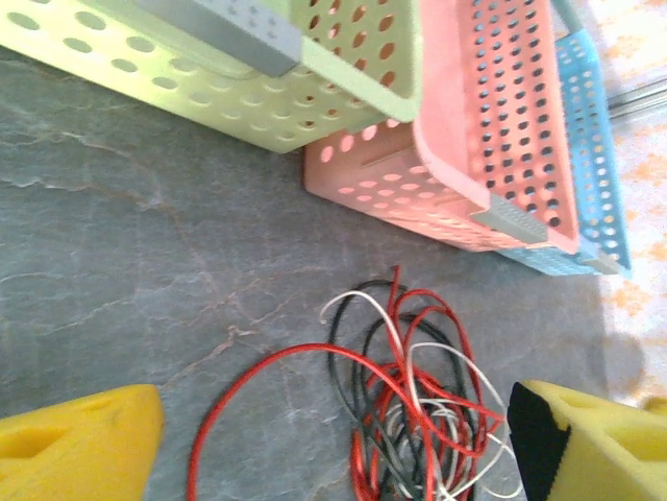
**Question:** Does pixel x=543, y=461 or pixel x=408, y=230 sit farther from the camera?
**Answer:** Pixel x=408, y=230.

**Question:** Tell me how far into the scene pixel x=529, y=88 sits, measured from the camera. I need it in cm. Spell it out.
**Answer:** Thirty-five centimetres.

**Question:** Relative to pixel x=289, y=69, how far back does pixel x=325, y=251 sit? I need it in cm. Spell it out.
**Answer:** Eleven centimetres.

